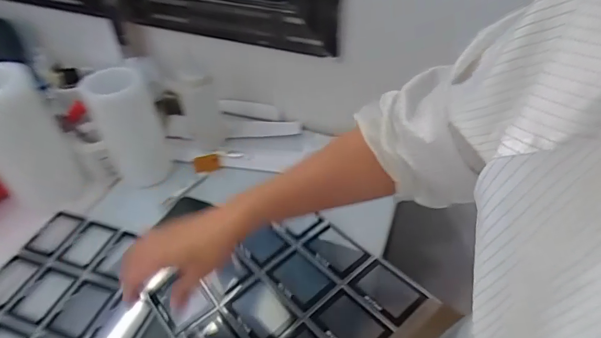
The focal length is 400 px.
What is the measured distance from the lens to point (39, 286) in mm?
586

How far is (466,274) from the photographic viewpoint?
100.8cm

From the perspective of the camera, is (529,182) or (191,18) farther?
(191,18)

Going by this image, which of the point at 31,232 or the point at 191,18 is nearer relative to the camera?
the point at 31,232

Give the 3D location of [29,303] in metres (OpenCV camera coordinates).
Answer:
(-0.390, 0.194, 0.568)

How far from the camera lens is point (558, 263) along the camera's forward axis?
0.207 m

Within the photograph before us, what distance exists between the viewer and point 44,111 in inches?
26.15

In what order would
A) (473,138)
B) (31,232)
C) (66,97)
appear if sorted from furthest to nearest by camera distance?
1. (66,97)
2. (31,232)
3. (473,138)

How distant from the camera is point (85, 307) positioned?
1.847 feet

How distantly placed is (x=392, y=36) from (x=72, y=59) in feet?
2.734

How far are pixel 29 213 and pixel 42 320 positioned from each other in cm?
22.5

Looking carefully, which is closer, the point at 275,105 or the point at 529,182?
the point at 529,182

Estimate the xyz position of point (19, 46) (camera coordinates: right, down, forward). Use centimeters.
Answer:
(-70.2, -30.6, 98.6)

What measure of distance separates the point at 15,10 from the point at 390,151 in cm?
108.6

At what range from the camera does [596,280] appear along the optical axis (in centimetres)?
19.6

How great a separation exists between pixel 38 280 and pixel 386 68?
2.234 ft

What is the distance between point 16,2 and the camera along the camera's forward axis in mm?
986

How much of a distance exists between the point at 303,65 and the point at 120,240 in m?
0.447

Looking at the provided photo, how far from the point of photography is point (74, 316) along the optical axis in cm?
55.4

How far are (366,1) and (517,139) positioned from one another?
419 millimetres

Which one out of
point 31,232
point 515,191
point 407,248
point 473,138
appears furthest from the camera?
point 407,248

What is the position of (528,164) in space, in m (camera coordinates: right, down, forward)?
(0.108, -0.002, 0.188)

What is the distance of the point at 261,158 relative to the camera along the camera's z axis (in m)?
0.766
